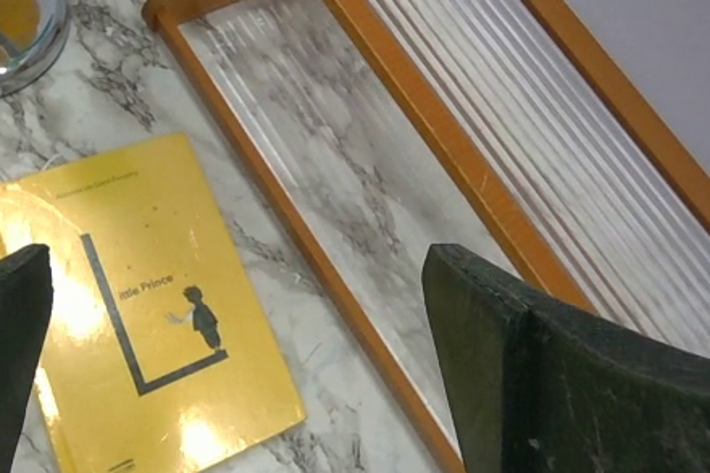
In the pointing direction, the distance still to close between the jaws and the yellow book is 3 inches.
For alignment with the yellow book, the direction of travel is left.
